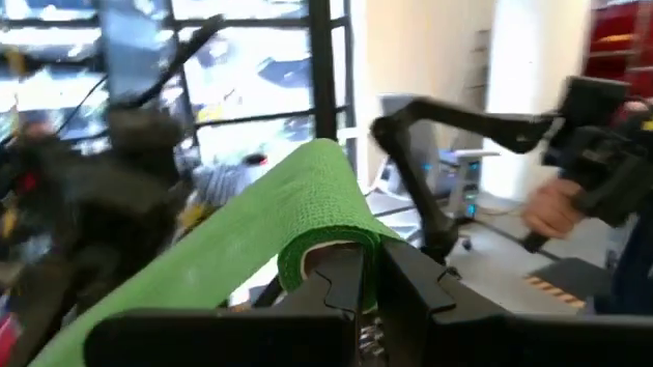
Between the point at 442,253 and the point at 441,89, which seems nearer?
the point at 442,253

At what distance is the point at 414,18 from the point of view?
10.458ft

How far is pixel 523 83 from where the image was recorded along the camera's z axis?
2954 mm

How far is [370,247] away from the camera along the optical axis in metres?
0.092

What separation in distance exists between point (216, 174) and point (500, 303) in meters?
1.587

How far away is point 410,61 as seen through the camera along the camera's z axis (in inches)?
129.39

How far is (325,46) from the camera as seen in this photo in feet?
1.588

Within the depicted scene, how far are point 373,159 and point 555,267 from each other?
193.9cm

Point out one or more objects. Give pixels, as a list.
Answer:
- bandage (324, 234)

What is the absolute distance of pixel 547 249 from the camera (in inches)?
86.39

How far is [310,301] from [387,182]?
2.167 metres

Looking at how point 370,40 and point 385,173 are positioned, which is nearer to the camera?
point 385,173

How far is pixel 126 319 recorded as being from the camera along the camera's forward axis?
0.035 metres

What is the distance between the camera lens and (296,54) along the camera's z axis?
3.320 m

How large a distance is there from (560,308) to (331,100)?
1825 millimetres

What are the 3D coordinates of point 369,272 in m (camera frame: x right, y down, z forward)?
(0.012, 0.025, 0.093)

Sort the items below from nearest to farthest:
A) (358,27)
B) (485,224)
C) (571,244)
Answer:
1. (571,244)
2. (485,224)
3. (358,27)

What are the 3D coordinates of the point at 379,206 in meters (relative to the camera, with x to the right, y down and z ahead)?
(0.500, 0.218, 3.128)
